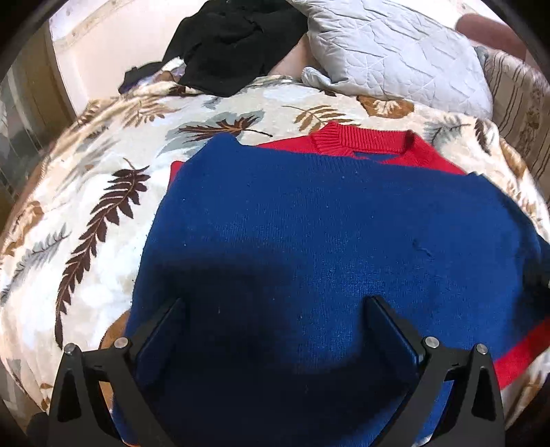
Give me the direct distance from the small blue sweater at (x=327, y=234) to the spot at pixel (x=440, y=138). Answer in millimetres. A rough figure will do.
Answer:
335
What's the distance to the spot at pixel (x=337, y=218) from the camera position (millimetres)? A rough figure will do.
Answer:
137
Along the camera's viewing axis, how much farther is the spot at pixel (x=227, y=177) than the small blue sweater at (x=327, y=234) (millimetres)? A rough figure will do.
Answer:
24
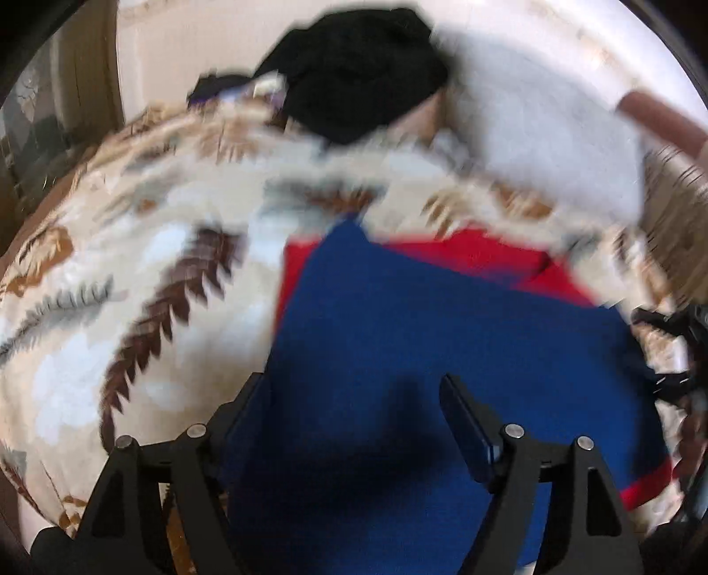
Give me the direct distance from the leaf-print blanket at (x=146, y=230) to the spot at pixel (x=423, y=383). Answer in millimetres. A rough figure will do.
Answer:
269
What's the distance to the leaf-print blanket at (x=146, y=230) from the camera position (millimetres)? A rough figure will do.
Answer:
200
Along the camera's viewing axis, how much farther is the spot at pixel (x=513, y=114) than the spot at pixel (x=423, y=383) (millimetres)? A rough figure will do.
Answer:
171
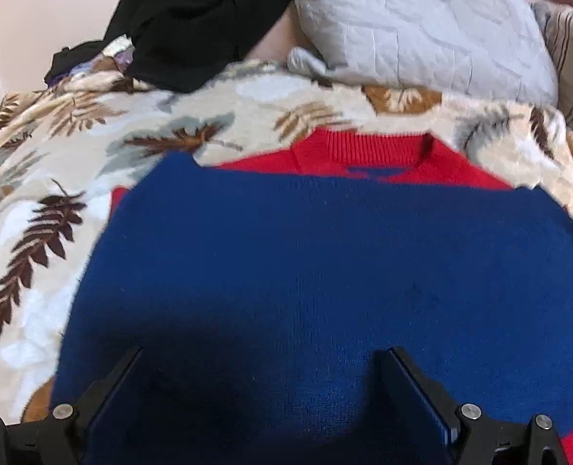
Give me the direct distance from the spot at pixel (x=421, y=86) to the spot at pixel (x=275, y=307). Answer in millimetres. A rough figure will do.
Answer:
406
What's the distance to the spot at pixel (x=57, y=373) from the camera position (millimetres)? A rough figure will do.
Answer:
98
Along the camera's viewing axis, how much farther is the spot at pixel (x=436, y=128) than the spot at pixel (x=208, y=155) (millimetres)? A rough figure will do.
Answer:
61
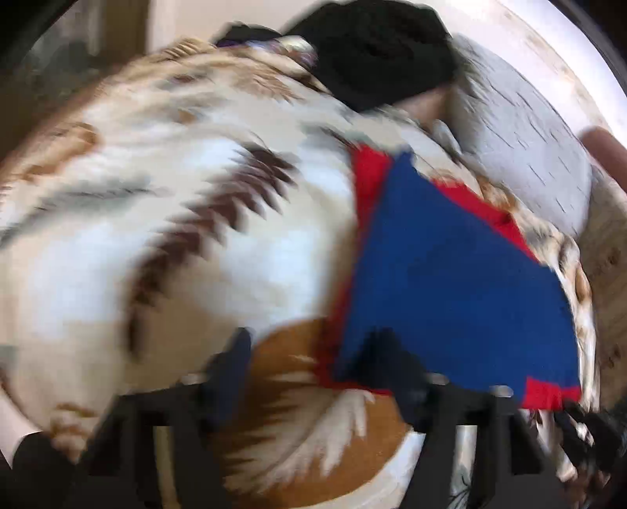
Give me the direct distance from the spot at pixel (x=382, y=464) to the leaf-patterned blanket at (x=157, y=243). Answer in millimetres. A rough figure will do.
Answer:
201
What's the distance to the spot at pixel (x=180, y=248) from the camera position (millimetres)? A rough figure will do.
Answer:
141
Along the camera's viewing axis, how much farther is the spot at pixel (x=232, y=222) than the spot at pixel (x=217, y=421) (millimetres)? A rough figure will do.
Answer:
100
